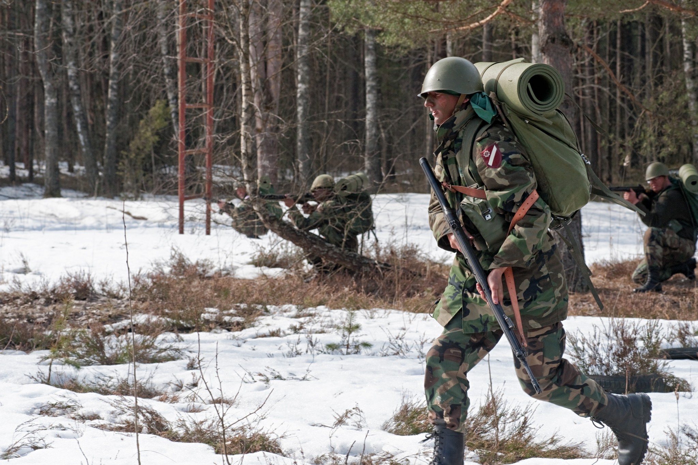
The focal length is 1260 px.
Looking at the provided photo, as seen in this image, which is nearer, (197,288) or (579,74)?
(197,288)

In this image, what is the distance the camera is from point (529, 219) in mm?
4848

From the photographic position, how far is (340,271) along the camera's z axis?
14.2 m

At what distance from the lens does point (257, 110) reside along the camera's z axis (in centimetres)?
1353

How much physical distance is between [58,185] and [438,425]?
92.7ft

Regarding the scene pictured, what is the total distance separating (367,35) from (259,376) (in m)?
22.3

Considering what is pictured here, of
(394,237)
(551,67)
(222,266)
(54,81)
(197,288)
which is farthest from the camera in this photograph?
(54,81)

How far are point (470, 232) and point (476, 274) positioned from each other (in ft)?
0.86

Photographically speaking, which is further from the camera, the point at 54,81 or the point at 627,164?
the point at 54,81

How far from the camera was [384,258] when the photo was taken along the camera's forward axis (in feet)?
49.6

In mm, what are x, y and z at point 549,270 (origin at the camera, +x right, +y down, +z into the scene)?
(826, 156, 5184)

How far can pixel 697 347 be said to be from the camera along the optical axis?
9008mm

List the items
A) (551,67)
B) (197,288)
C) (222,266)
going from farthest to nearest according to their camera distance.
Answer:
(222,266) > (197,288) > (551,67)

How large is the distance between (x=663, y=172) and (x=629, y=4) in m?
3.65

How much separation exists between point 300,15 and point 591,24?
20526mm

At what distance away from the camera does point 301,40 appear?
84.8 ft

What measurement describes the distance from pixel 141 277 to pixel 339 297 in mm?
2166

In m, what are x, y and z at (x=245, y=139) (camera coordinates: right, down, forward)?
(-1.06, -0.96, 12.91)

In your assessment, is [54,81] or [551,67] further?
[54,81]

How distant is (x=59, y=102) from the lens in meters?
54.0

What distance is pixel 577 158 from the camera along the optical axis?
507 cm

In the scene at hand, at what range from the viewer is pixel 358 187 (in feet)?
47.2

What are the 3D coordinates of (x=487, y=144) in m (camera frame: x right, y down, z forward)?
(0.54, -0.34, 4.89)
